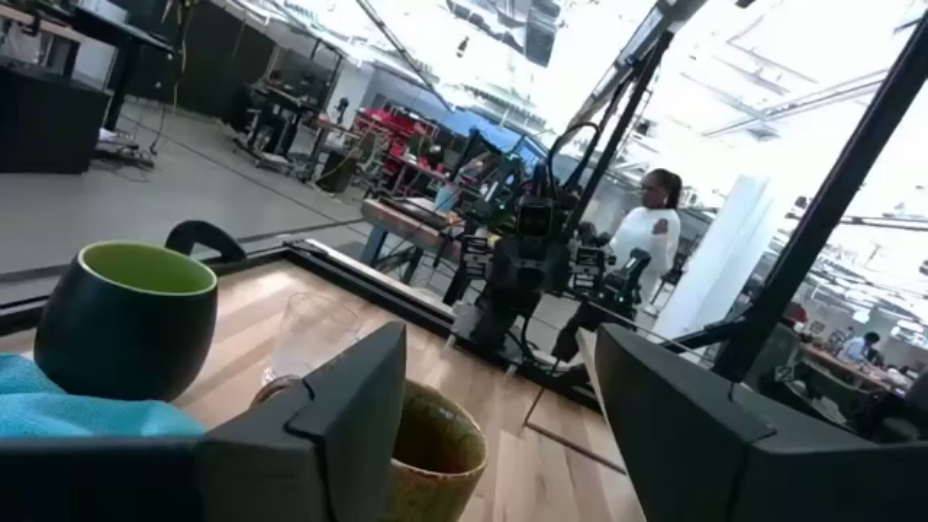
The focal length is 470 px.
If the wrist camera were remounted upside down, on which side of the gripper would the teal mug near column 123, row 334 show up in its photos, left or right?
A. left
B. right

B.

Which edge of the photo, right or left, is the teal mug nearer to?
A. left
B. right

A.

